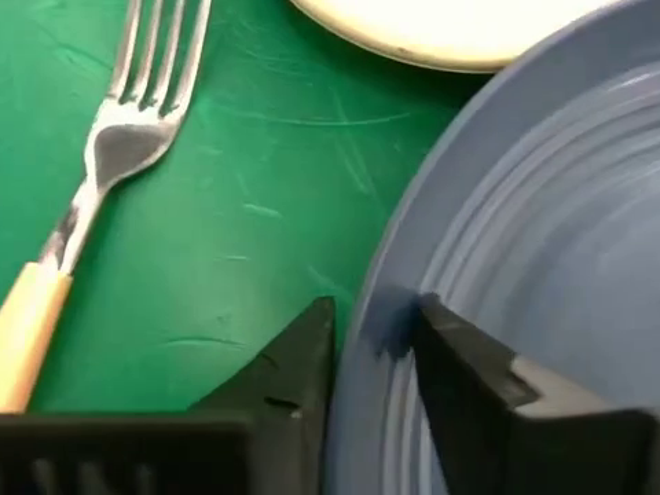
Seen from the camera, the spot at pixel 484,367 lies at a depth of 69 millimetres.
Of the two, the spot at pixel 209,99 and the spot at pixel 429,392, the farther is the spot at pixel 209,99.
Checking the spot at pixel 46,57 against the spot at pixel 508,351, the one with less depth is the spot at pixel 508,351.
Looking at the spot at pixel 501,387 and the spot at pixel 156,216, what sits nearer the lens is the spot at pixel 501,387.
